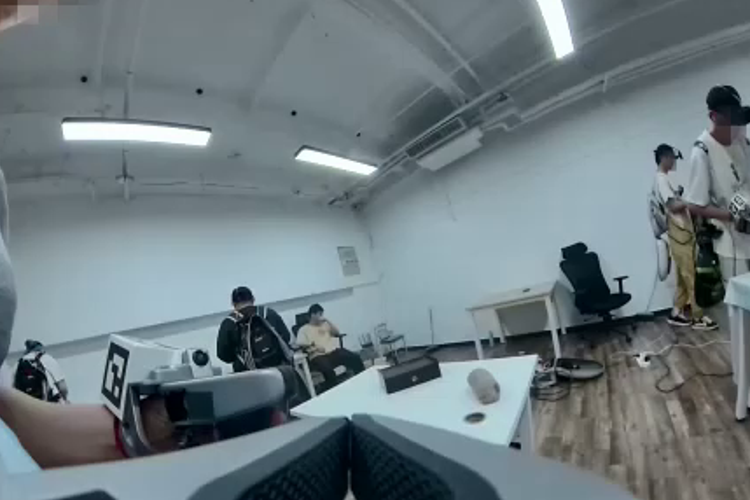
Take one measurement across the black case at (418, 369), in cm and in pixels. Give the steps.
True size ≈ 24.5 cm
Endpoints: (383, 382), (438, 363)
Apparent size = √((438 − 383)² + (382 − 363)²) = 58 px
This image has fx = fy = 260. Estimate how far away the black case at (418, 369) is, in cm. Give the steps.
Depth = focal length × true size ÷ apparent size = 260 × 24.5 ÷ 58 = 109.8 cm
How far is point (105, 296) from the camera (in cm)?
233.3
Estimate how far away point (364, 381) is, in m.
1.29
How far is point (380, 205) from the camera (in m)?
5.20
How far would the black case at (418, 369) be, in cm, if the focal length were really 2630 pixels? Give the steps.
Depth = focal length × true size ÷ apparent size = 2630 × 24.5 ÷ 58 = 1110.9 cm
